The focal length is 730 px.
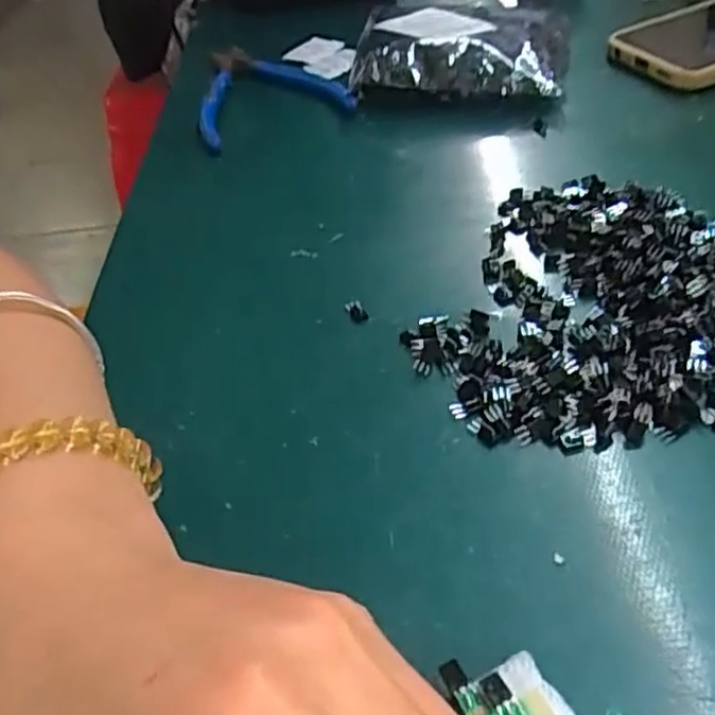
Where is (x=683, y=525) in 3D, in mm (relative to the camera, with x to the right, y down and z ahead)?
(101, 52, 228)

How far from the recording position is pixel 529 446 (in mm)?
256

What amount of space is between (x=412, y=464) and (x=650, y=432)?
8.3cm

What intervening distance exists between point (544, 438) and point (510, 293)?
0.079m

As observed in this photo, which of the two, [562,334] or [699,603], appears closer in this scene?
[699,603]

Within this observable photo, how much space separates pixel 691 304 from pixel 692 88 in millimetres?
216

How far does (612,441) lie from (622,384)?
0.025 metres

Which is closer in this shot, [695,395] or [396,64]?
[695,395]

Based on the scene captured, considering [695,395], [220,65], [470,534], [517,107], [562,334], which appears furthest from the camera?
[220,65]

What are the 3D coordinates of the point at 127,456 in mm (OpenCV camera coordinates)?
(-67, 29, 215)

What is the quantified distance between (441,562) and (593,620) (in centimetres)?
4.6

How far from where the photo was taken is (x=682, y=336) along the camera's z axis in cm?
27.6

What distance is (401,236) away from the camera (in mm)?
370

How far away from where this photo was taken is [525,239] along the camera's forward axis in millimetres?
346

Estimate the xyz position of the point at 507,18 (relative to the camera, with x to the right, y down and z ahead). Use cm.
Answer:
(9.9, -22.4, 48.5)

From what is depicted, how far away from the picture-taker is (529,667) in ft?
0.615

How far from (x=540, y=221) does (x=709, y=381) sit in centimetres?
11.7

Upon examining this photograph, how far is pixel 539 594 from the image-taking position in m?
0.216

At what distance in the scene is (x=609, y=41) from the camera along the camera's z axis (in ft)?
1.553

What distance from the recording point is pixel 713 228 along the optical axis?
12.61 inches

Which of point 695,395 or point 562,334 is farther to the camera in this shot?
point 562,334

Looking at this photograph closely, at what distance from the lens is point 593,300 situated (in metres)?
0.303

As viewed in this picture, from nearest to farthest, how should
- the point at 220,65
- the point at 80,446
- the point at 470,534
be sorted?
the point at 80,446 < the point at 470,534 < the point at 220,65
